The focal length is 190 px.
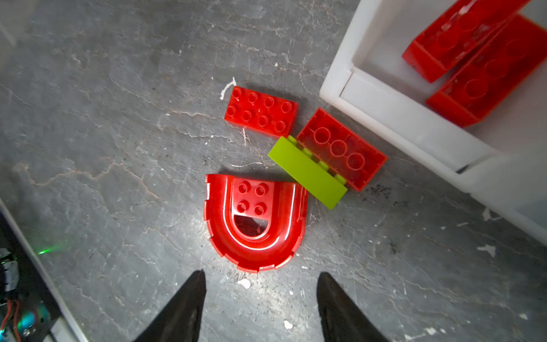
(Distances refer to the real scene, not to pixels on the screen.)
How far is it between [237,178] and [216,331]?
0.149m

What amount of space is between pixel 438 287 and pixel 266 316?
0.146 metres

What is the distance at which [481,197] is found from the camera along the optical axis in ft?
0.396

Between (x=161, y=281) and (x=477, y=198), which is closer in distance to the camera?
(x=477, y=198)

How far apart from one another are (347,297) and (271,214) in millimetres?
92

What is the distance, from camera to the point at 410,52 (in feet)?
0.479

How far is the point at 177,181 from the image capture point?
213mm

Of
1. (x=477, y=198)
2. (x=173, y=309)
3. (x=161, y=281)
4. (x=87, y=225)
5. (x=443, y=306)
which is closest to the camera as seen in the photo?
(x=173, y=309)

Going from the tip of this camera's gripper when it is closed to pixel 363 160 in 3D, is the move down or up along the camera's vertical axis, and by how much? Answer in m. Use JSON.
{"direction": "up", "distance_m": 0.058}

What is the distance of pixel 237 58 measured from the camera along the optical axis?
7.97 inches

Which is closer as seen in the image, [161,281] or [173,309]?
[173,309]

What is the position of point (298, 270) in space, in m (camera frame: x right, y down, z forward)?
(0.034, 0.086, 0.177)

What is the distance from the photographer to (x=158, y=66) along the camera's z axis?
0.747ft

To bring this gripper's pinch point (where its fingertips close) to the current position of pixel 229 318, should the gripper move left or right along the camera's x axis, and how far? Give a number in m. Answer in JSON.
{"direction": "left", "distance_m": 0.031}

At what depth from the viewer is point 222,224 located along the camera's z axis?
0.606 ft

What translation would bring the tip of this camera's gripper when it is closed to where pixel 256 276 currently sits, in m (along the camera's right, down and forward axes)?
(-0.004, 0.045, 0.092)

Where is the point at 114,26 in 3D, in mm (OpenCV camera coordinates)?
(-191, -176, 249)

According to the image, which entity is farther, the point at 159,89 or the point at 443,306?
the point at 159,89

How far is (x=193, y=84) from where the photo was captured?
21.5 cm

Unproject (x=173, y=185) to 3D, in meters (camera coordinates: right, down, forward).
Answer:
(-0.098, 0.016, 0.214)

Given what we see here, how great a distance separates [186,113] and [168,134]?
3.0cm

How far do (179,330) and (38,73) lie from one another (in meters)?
0.416

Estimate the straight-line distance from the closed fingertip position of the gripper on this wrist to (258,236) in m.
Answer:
0.077

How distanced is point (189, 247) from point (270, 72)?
0.191m

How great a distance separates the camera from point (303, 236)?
0.178 meters

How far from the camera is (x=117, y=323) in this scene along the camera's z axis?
0.224 metres

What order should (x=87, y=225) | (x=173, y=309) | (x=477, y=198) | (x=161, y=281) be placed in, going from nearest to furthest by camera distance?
1. (x=173, y=309)
2. (x=477, y=198)
3. (x=161, y=281)
4. (x=87, y=225)
